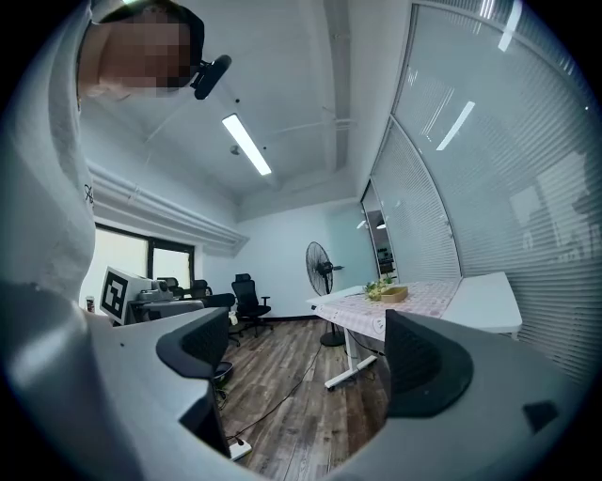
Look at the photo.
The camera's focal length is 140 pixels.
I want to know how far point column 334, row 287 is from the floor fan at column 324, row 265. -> Around 108.4 cm.
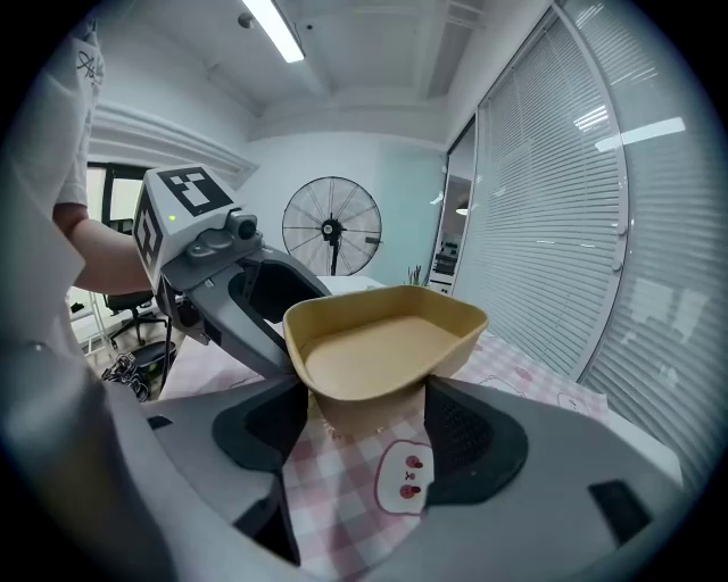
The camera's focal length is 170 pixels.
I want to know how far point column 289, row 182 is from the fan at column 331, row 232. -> Around 159.3 cm.
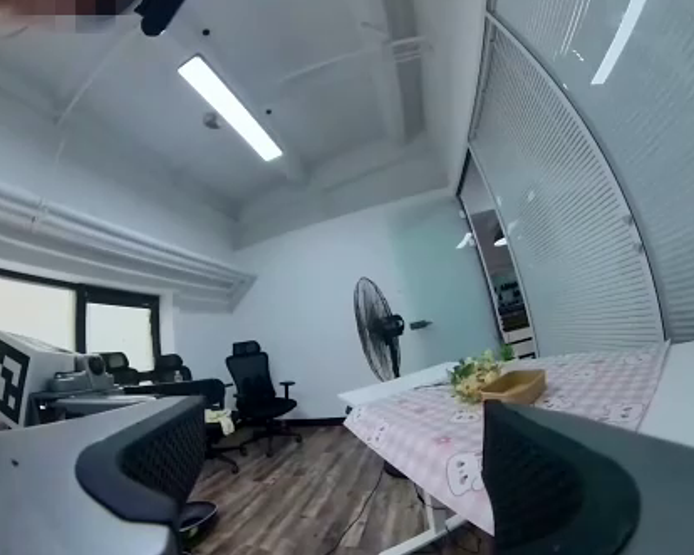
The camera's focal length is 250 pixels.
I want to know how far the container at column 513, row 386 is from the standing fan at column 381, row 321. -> Around 122.9 cm.
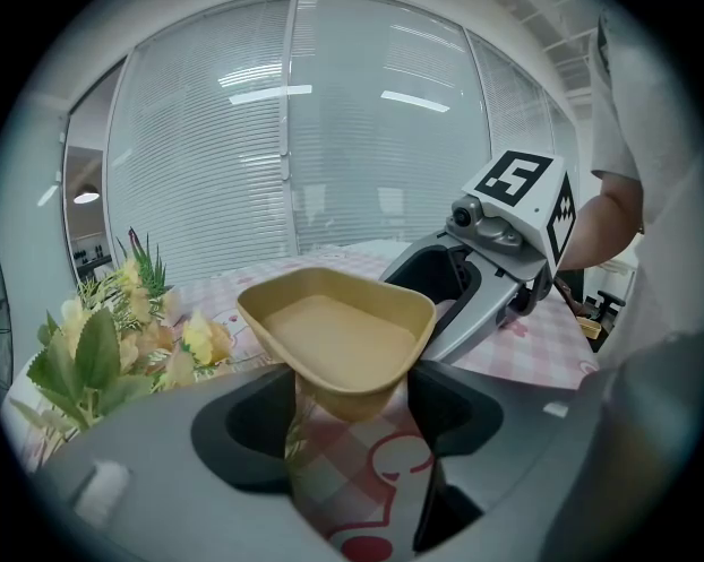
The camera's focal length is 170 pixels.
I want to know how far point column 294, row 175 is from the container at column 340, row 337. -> Around 69.7 cm.
